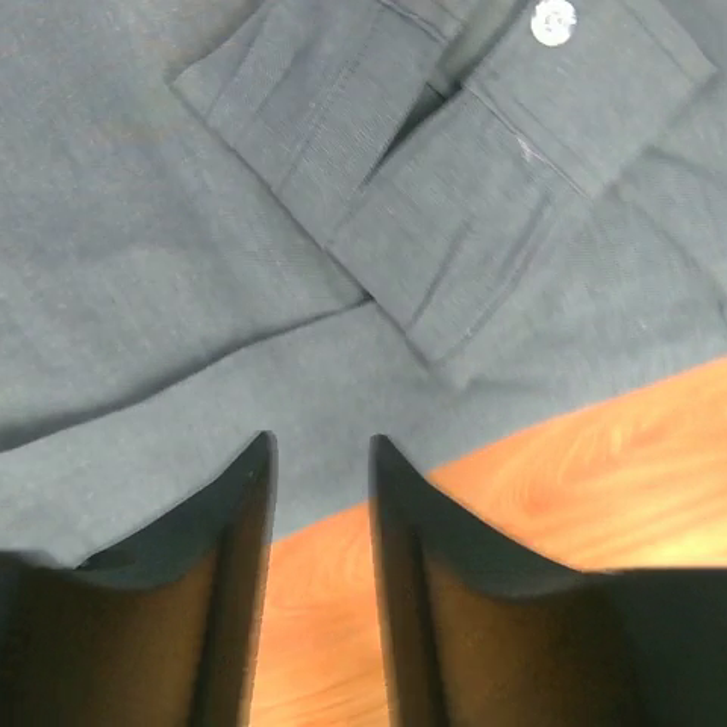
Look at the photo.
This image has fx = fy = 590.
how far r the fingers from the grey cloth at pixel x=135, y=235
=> 10.9 cm
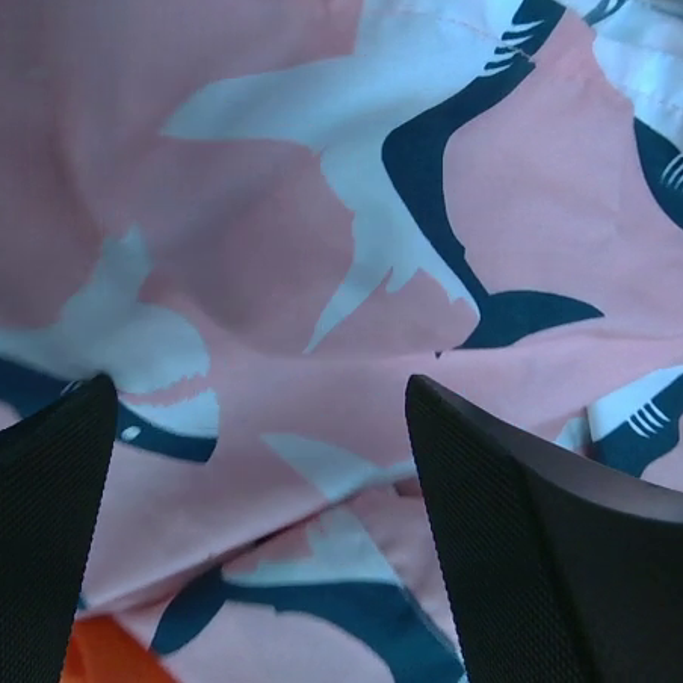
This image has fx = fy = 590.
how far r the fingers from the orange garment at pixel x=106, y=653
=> 8.4 cm
